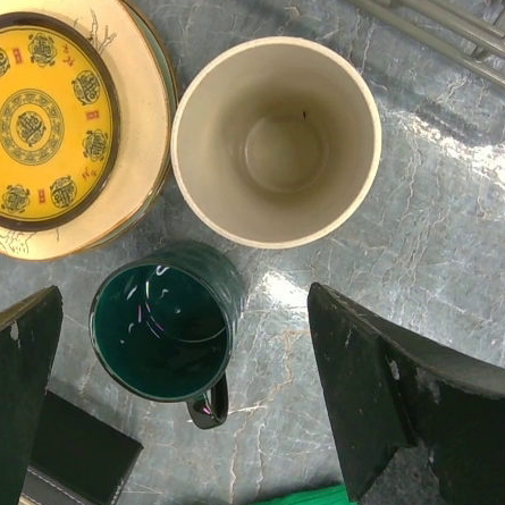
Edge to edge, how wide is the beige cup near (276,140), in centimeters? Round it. 9
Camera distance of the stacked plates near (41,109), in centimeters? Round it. 32
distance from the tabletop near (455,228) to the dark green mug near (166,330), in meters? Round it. 0.21
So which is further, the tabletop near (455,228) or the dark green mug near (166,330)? dark green mug
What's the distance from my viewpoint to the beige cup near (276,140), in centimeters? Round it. 31
